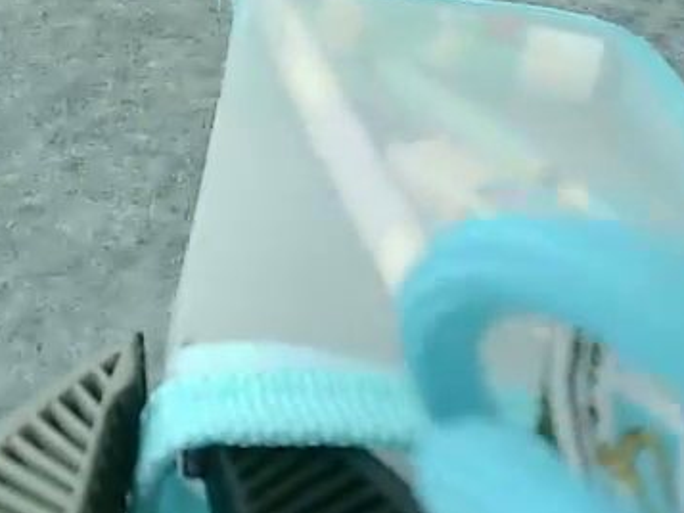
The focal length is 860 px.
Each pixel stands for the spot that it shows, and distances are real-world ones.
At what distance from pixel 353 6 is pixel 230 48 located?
0.126 ft

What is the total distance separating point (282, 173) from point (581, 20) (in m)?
0.106

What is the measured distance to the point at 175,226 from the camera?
0.702ft

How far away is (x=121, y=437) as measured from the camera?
0.109 m

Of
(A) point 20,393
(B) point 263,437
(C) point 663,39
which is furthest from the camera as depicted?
(C) point 663,39

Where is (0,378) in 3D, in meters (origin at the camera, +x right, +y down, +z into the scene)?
(-0.077, 0.028, 0.190)

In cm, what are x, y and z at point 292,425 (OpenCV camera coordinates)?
(-0.6, 2.0, 10.1)

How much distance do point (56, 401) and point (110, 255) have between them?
0.102 meters

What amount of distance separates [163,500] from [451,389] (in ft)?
0.134

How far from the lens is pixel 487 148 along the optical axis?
215 mm

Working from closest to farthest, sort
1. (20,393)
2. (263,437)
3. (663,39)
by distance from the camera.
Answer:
(263,437) → (20,393) → (663,39)

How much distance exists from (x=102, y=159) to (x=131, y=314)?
0.155ft

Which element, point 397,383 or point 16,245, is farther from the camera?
point 16,245

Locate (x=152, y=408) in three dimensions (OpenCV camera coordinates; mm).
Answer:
(-25, 20, 114)

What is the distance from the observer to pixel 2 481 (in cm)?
9.4

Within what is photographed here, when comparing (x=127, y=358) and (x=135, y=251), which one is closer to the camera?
(x=127, y=358)

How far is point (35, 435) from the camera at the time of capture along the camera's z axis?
0.103 m

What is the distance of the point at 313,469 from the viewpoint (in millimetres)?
97

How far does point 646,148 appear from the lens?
0.222m

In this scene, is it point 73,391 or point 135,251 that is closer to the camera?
point 73,391

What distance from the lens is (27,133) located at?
0.226 m

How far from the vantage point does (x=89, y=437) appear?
102mm
